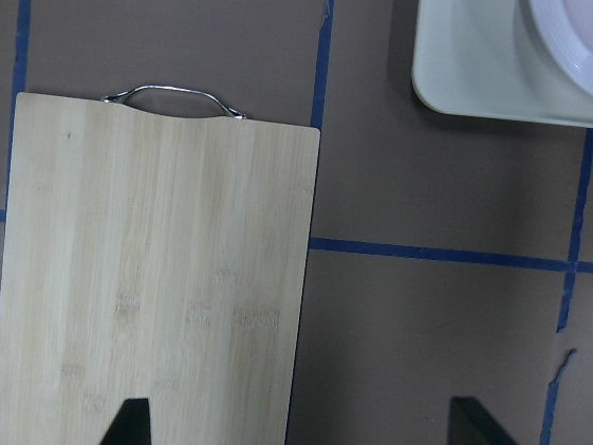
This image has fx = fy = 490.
Query: Operator question: how far should I jog the arm left/right and up/down to center on the plate at (x=558, y=1)? Report lengths in m. Answer in a sentence.
Result: Pointing the fingers straight at the plate at (x=558, y=1) calls for a shift of 0.241m to the right and 0.227m up.
Query: Along the gripper's forward direction, how far do the fingertips have left to the plate at (x=558, y=1)? Report lengths in m. Answer in a sentence.
Result: The gripper's remaining advance to be level with the plate at (x=558, y=1) is 0.272m.
